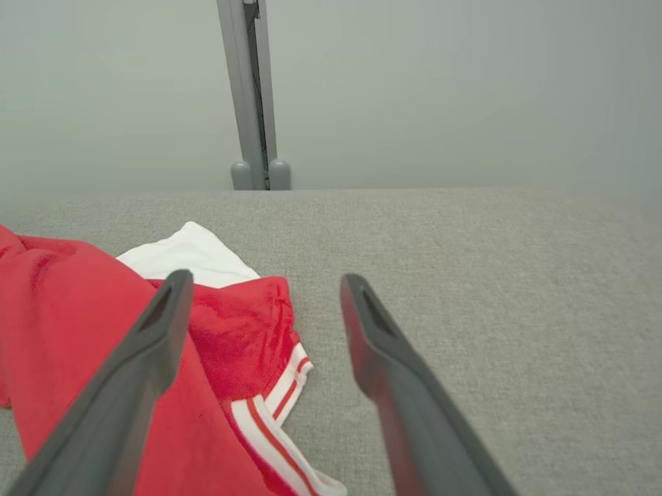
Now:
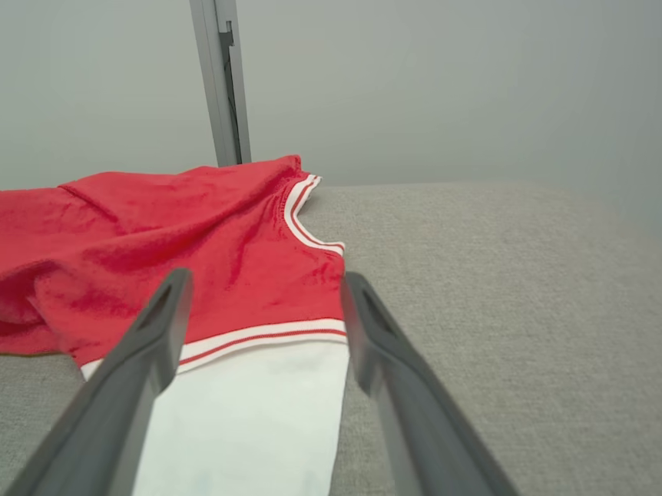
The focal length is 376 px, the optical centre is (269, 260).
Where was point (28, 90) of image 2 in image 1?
[41, 69]
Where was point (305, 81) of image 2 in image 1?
[337, 60]
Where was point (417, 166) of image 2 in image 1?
[455, 153]
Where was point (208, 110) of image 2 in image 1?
[231, 91]
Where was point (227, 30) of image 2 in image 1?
[253, 1]
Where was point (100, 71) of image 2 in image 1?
[115, 49]
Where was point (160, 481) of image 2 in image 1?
out of view
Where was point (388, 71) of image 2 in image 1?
[430, 50]
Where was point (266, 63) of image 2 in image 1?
[294, 40]
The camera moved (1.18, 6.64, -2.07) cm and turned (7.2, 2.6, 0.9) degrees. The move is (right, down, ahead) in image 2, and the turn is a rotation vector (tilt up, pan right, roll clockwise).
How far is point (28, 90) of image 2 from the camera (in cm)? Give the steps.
Match in image 1: (41, 69)
Lens distortion: small
Corrected for the turn = (41, 69) rotated by (-7.2, -2.6, -0.9) degrees = (27, 124)
Disparity in y = 124 - 90 = 34 px
Pixels from centre = 124 - 260 = -136 px
Depth = (focal length * move down - pixels from centre * move ahead) / disparity = (376 * 6.64 - (-136) * (-2.07)) / 34 = (2496.64 - 281.52) / 34 = 2215.12 / 34 = 65.2 cm
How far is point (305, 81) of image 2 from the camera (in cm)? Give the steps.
Match in image 1: (337, 60)
Lens distortion: small
Corrected for the turn = (337, 60) rotated by (-7.2, -2.6, -0.9) degrees = (314, 117)
Disparity in y = 117 - 81 = 36 px
Pixels from centre = 117 - 260 = -143 px
Depth = (focal length * move down - pixels from centre * move ahead) / disparity = (376 * 6.64 - (-143) * (-2.07)) / 36 = (2496.64 - 296.01) / 36 = 2200.63 / 36 = 61.1 cm
